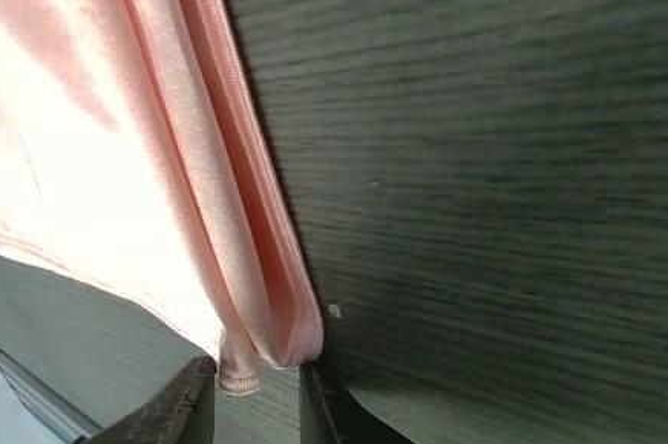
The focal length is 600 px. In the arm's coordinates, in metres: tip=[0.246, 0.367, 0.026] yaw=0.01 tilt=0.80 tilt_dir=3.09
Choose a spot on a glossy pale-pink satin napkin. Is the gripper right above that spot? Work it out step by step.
Glossy pale-pink satin napkin: at (60, 75)
Going straight down, the gripper lands at: (254, 376)
Error right in the picture ≈ -0.068 m
Error up in the picture ≈ 0.053 m
Picture right, in the arm's axes = (cos(yaw), sin(yaw)) = (cos(0.01), sin(0.01)) = (1.000, 0.010)
Picture up, in the arm's axes = (-sin(yaw), cos(yaw)) = (-0.010, 1.000)
Move = error right * picture right + error up * picture up = -0.068 * (1.000, 0.010) + 0.053 * (-0.010, 1.000) = (-0.069, 0.052) m
New position = tip + move = (0.246, 0.367) + (-0.069, 0.052) = (0.177, 0.419) m
Length of the move = sqrt((-0.069)^2 + 0.052^2) = 0.086 m
Lined up (within 0.02 m)? 0.086 >= 0.02, so no
